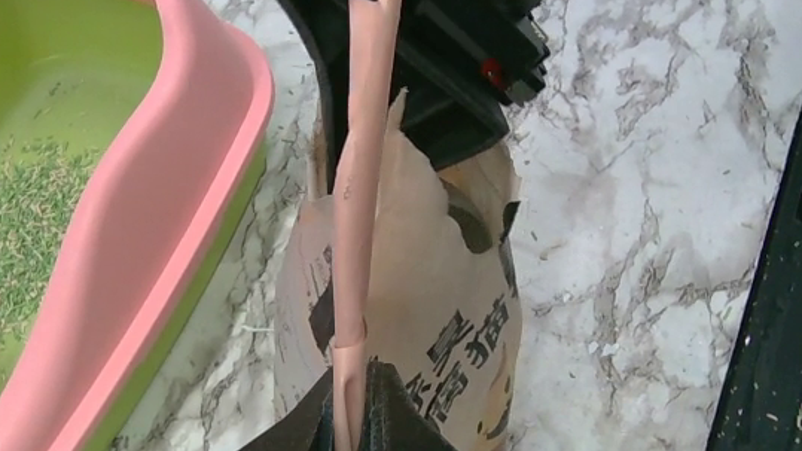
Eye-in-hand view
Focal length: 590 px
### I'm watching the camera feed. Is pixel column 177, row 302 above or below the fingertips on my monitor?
Pixel column 177, row 302 appears above the fingertips in the shot.

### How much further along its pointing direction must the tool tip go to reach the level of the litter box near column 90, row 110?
Approx. 0.353 m.

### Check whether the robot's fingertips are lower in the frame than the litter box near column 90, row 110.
Yes.

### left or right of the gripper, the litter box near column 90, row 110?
Left, that's it.

